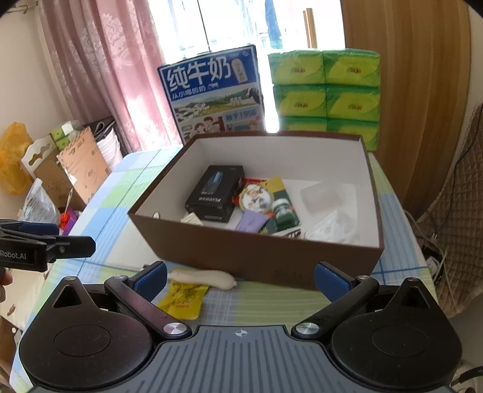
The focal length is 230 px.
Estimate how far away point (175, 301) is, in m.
0.300
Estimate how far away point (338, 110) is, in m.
0.459
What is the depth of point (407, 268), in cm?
27.5
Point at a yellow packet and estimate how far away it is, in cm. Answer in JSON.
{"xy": [183, 300], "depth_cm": 29.8}
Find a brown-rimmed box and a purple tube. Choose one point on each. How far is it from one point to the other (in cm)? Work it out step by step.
Brown-rimmed box: pixel (309, 158), depth ≈ 41.8 cm
Purple tube: pixel (252, 221), depth ≈ 38.5 cm
Gap across the image ≈ 16.5 cm
Depth gap = 41.8 - 38.5 = 3.3 cm
Distance = √(gap across the image² + depth gap²) = √(16.5² + 3.3²) = 16.8 cm
